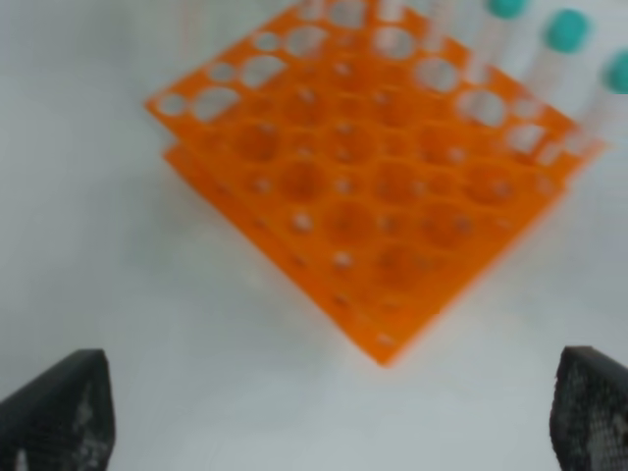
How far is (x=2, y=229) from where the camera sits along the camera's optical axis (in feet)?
1.193

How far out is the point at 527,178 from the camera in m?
0.344

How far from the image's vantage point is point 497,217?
331 millimetres

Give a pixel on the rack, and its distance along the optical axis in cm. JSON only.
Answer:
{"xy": [373, 197], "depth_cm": 33.4}

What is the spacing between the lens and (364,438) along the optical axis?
32.0 cm

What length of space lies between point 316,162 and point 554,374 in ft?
0.592

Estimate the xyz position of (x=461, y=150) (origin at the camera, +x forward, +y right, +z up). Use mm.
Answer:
(355, 86, 51)

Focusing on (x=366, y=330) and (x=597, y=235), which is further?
(x=597, y=235)

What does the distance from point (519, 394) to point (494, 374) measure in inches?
0.66

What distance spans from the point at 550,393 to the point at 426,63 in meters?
0.209

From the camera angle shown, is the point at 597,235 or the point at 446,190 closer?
the point at 446,190

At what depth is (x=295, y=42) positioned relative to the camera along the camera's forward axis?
40.2 cm

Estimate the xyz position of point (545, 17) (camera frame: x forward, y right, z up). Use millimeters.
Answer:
(469, 178, 170)

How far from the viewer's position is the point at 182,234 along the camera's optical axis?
368mm

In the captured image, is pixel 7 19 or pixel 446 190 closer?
pixel 446 190

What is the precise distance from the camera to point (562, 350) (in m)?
0.351

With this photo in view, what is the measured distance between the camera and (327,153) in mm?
349

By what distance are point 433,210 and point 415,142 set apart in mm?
48
